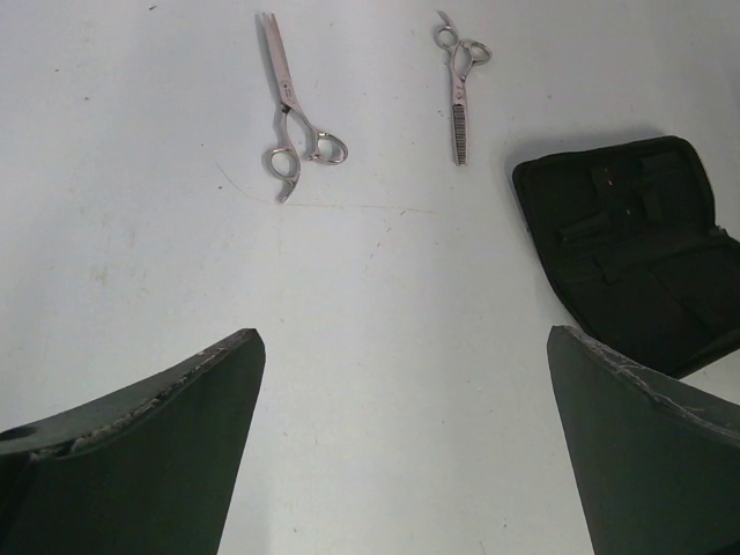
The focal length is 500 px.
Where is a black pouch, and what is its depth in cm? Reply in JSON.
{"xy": [666, 289], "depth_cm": 42.6}
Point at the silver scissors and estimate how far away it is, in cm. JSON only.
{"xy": [274, 41], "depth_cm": 39.4}
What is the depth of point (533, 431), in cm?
36.0
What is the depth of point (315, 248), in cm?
35.1
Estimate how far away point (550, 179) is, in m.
0.429
